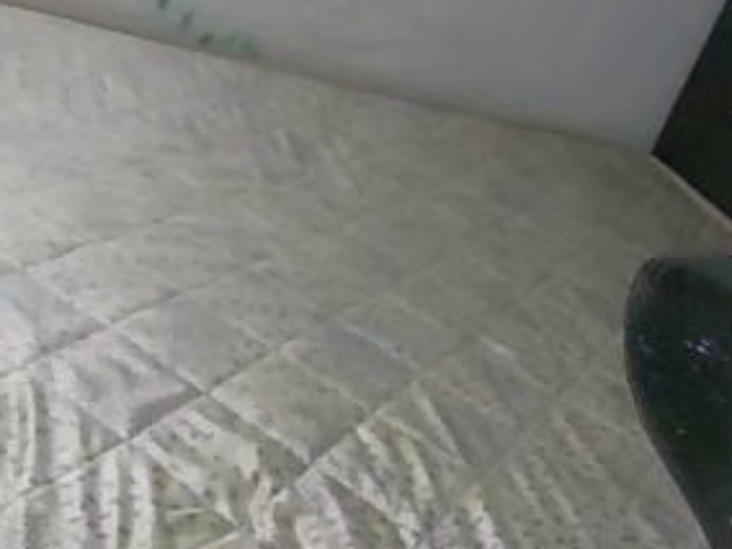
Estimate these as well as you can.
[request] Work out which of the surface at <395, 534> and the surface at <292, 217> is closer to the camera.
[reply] the surface at <395, 534>
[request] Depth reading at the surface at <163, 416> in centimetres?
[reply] approximately 73.4 cm
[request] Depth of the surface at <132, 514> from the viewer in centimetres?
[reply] approximately 64.2 cm
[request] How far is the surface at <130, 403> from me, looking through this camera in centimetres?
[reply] approximately 73.0 cm
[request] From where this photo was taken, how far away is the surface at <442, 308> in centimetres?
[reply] approximately 102.9 cm
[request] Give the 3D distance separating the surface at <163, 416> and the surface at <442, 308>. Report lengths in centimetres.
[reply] approximately 37.1 cm
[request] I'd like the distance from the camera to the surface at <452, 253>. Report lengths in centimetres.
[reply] approximately 114.6 cm
